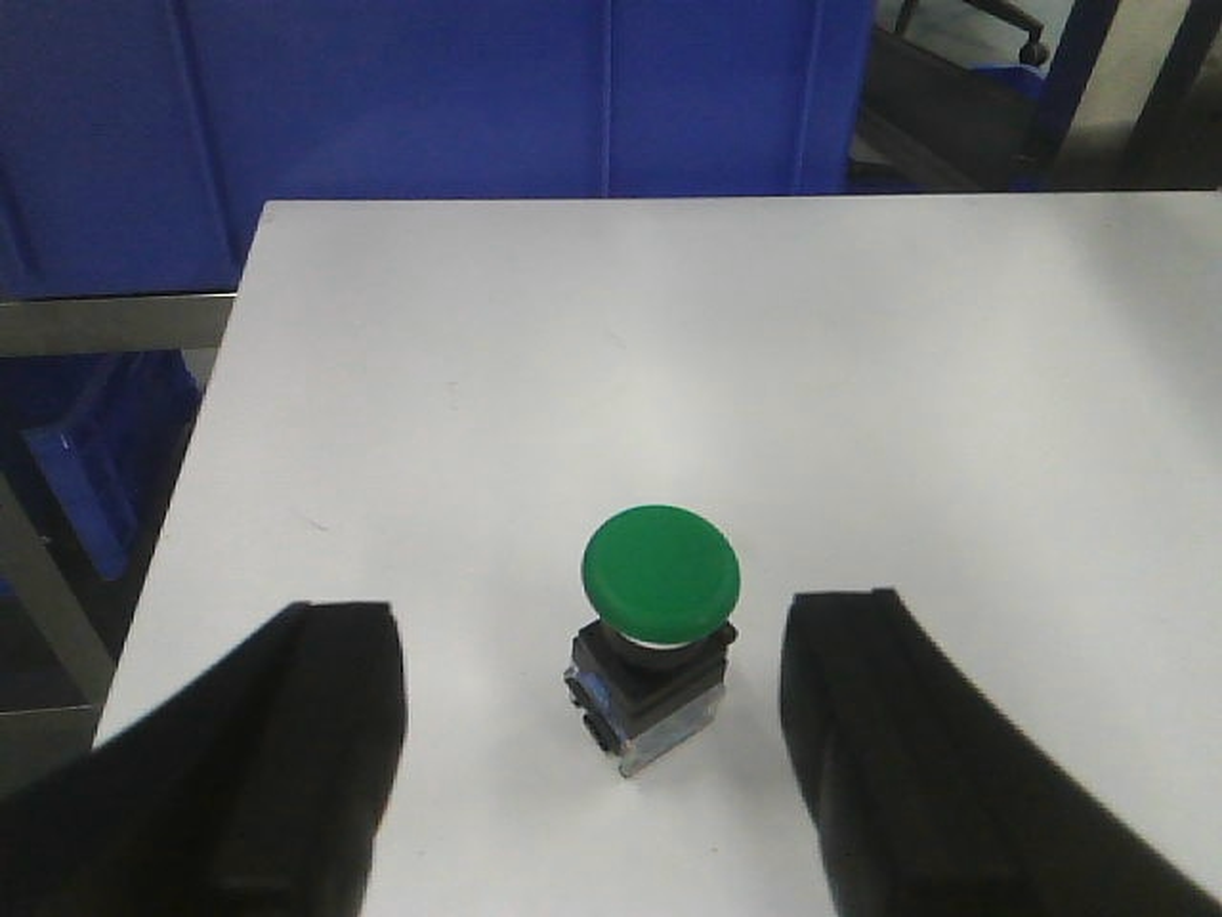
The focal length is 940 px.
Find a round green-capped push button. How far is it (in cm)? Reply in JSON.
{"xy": [659, 572], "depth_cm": 21.8}
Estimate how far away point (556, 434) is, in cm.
35.8
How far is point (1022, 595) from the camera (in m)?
0.308
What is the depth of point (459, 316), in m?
0.410
